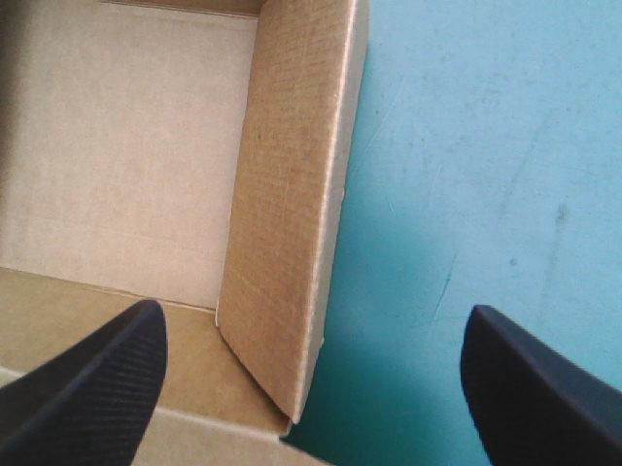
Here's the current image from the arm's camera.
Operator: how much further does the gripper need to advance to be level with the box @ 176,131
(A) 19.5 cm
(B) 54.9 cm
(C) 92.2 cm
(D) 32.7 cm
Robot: (A)
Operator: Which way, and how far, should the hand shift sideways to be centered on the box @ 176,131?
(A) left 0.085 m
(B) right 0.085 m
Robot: (A)
